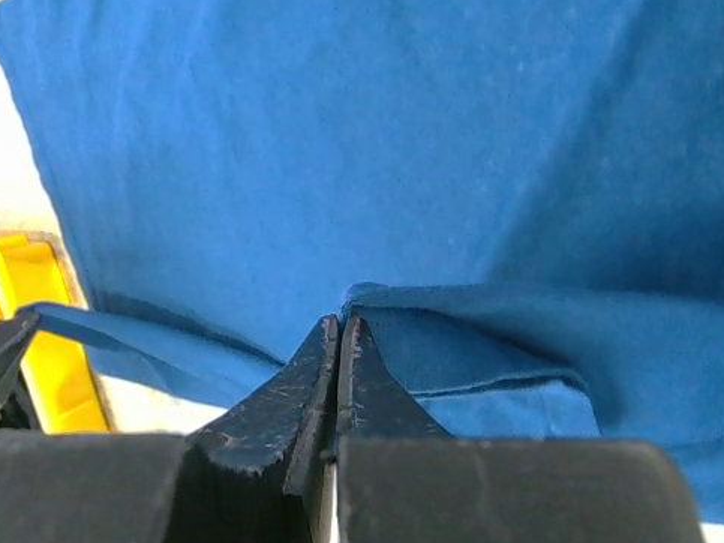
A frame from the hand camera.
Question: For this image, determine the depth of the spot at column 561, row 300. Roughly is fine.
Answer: 21 cm

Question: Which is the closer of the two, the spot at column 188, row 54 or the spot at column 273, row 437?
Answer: the spot at column 273, row 437

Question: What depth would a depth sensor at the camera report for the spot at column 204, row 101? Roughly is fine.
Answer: 36 cm

